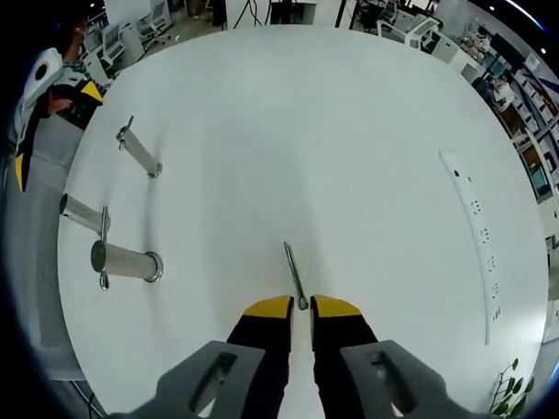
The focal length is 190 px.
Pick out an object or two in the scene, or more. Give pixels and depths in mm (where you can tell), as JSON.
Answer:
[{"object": "flat socket strip", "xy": [472, 206]}, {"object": "loose cotter pin", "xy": [294, 266], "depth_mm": 141}]

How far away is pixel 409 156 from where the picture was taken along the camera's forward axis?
0.182m

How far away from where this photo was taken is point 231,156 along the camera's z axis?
0.174 metres

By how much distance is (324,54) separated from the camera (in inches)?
10.11

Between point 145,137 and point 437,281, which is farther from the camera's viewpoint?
point 145,137

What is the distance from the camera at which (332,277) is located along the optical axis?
0.455ft

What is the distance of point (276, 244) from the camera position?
5.80 inches

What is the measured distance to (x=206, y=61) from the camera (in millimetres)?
244

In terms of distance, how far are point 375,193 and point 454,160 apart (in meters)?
0.171

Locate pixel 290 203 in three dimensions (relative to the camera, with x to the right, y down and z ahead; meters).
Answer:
(0.009, -0.005, 0.159)

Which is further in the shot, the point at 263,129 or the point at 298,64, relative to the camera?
the point at 298,64

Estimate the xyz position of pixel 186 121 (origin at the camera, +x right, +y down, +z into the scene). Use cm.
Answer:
(-11.0, -10.2, 19.1)

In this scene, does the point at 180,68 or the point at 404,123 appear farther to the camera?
the point at 180,68

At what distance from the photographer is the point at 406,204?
161 millimetres

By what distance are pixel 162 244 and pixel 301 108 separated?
199 mm

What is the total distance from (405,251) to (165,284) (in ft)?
0.690

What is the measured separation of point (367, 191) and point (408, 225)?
0.053m

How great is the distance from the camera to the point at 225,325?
12.5 centimetres
